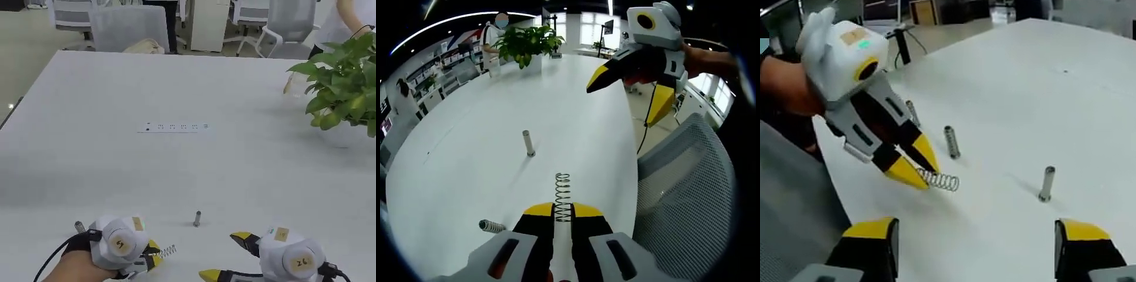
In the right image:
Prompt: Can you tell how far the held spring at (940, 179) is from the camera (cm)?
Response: 24.0 cm.

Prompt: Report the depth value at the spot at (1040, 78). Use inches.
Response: 19.4 in.

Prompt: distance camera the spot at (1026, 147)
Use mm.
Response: 335 mm.

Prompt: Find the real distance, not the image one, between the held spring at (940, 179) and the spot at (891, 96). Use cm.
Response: 10.6 cm.

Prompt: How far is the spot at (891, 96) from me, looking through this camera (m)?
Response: 0.236 m.

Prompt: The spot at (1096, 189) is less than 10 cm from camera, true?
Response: No.

